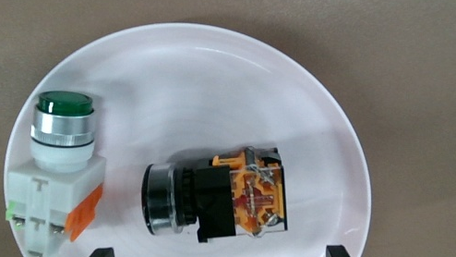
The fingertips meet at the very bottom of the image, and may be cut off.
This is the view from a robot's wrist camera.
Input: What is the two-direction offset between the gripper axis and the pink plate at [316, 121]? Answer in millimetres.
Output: 47 millimetres to the right; 58 millimetres up.
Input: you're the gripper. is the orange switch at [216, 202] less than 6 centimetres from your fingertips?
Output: Yep.
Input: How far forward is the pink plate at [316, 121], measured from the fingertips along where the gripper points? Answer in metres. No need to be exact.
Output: 0.02 metres.
